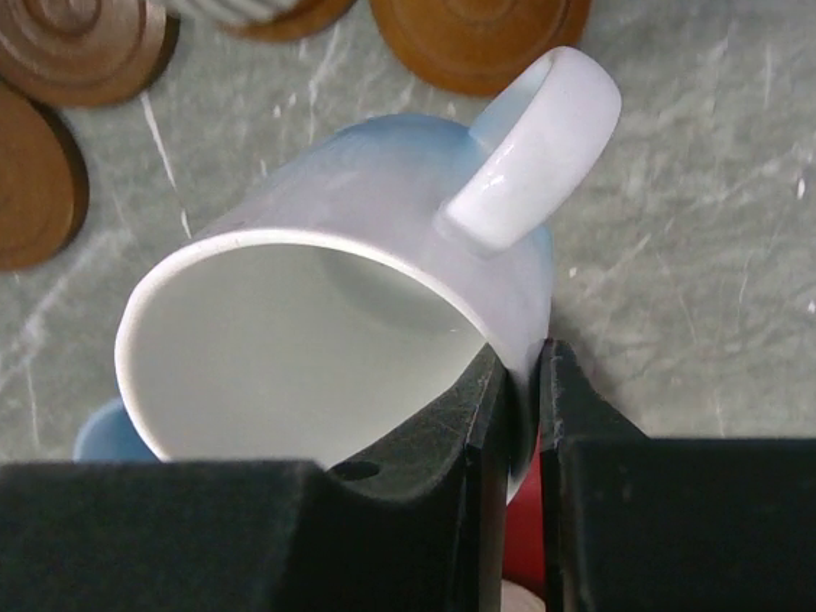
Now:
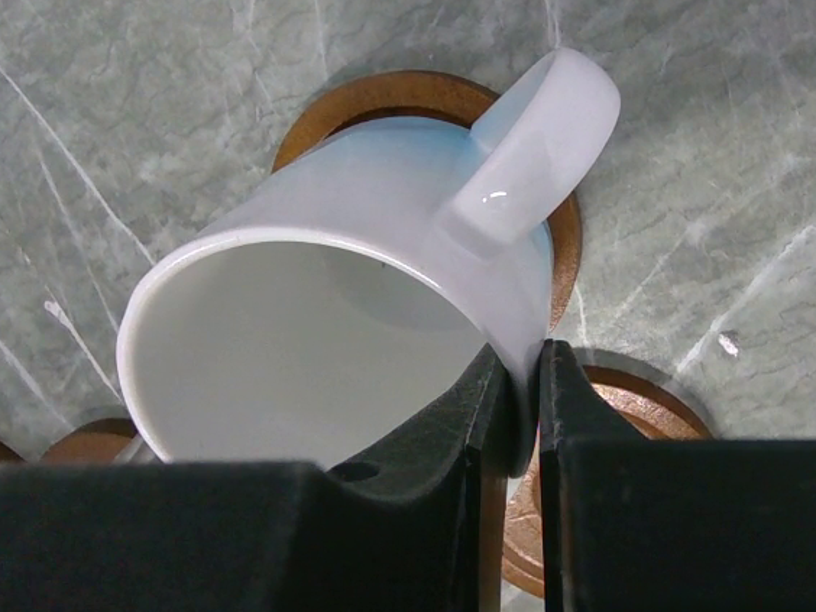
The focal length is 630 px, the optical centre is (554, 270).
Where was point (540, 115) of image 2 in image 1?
moved
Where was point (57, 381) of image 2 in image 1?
out of view
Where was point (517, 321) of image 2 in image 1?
moved
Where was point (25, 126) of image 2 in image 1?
out of view
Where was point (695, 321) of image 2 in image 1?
out of view
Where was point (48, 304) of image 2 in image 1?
out of view
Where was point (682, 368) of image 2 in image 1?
out of view
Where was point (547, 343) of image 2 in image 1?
on the gripper
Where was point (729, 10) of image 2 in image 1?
out of view
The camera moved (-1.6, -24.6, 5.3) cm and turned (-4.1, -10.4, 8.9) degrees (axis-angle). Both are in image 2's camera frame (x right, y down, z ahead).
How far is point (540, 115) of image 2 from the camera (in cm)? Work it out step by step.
Match in image 1: it moved, so can't triangulate
Estimated depth ≈ 11.9 cm
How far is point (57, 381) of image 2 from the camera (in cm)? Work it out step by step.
Match in image 1: out of view, so can't triangulate
Estimated depth ≈ 27.7 cm
